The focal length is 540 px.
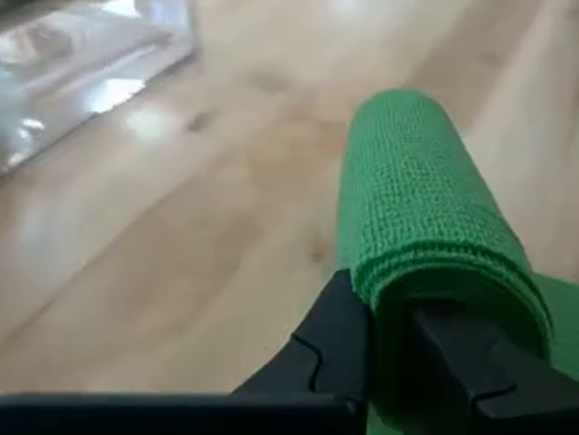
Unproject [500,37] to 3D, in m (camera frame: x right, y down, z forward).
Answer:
(0.136, -0.116, 0.334)

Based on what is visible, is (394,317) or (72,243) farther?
(72,243)

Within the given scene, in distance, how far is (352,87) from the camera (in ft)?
0.95

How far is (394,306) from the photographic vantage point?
8.7 cm

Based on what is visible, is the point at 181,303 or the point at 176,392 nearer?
the point at 176,392

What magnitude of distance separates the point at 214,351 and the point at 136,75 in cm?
18.8

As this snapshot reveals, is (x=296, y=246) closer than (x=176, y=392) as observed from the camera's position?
No

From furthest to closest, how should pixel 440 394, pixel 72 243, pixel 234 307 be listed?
pixel 72 243
pixel 234 307
pixel 440 394

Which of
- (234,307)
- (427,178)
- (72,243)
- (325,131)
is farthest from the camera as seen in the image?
(325,131)

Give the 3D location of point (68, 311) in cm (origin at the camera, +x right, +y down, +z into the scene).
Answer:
(-7.3, 3.1, 18.3)

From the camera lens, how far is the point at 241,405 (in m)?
0.04

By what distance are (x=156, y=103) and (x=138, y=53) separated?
0.166ft

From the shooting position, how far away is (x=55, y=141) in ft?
0.85

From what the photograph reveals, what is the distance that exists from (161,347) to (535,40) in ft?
0.97

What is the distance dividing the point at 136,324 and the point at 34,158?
11.5cm

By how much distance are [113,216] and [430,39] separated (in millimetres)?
227

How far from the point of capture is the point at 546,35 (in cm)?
33.5

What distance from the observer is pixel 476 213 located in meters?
0.10

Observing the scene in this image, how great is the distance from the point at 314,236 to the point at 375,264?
0.11 metres

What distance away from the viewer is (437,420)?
7.0 cm

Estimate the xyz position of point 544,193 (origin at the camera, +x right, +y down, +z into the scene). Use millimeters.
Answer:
(107, -10, 218)

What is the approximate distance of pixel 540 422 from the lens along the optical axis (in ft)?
0.14

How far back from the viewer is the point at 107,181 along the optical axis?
0.23 m
